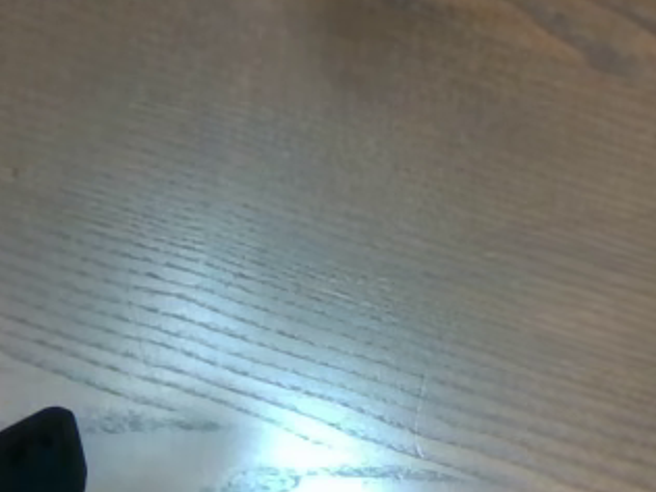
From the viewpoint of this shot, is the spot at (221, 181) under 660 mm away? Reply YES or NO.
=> YES
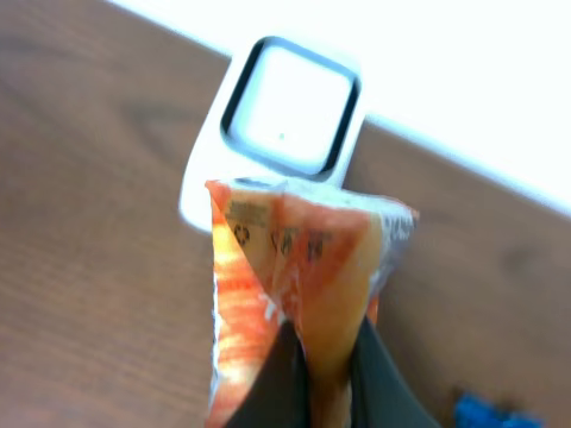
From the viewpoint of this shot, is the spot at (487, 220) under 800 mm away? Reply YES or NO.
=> YES
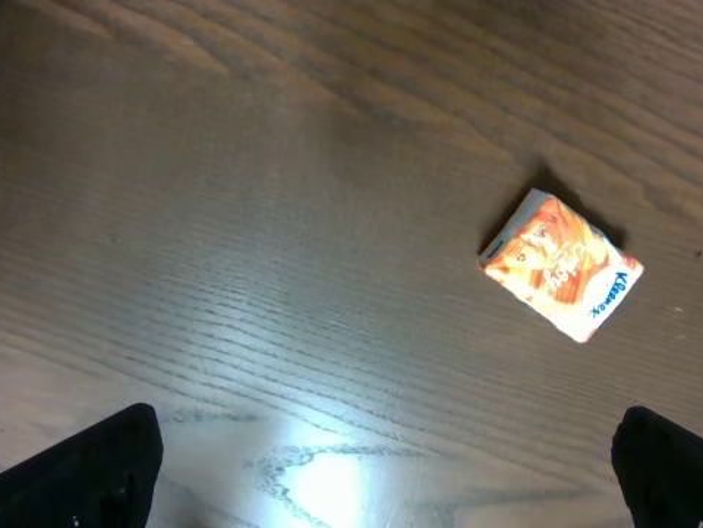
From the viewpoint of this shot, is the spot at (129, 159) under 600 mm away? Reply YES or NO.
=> YES
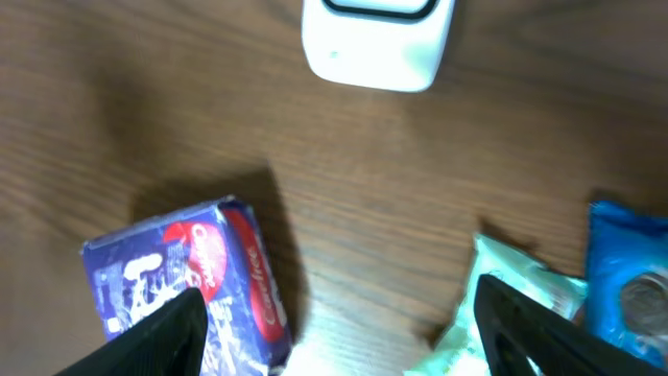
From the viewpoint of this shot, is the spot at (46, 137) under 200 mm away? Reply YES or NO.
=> NO
